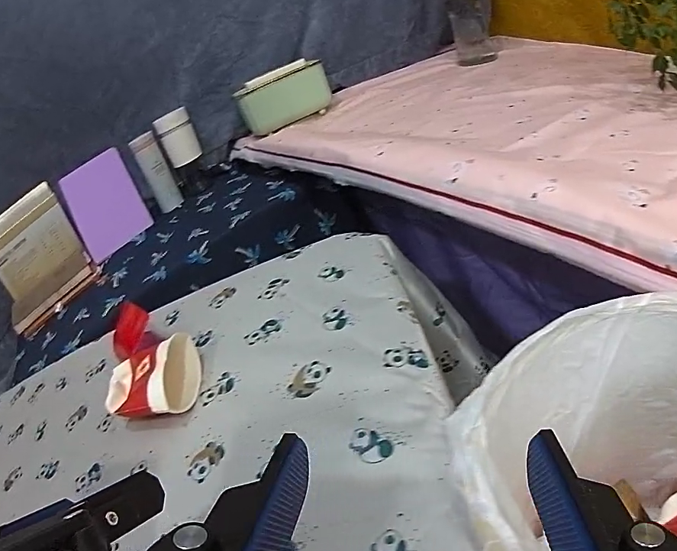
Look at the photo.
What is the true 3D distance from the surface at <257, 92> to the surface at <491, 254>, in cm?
Around 56.6 cm.
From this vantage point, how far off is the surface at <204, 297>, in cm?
About 53.9 cm from the camera.
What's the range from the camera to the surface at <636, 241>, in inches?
I'd say 11.8 in.
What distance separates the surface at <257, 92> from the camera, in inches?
Estimated at 35.7 in.
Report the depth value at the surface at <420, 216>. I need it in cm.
It's roughly 79.9 cm from the lens.
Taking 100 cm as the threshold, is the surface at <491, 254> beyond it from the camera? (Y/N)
N.
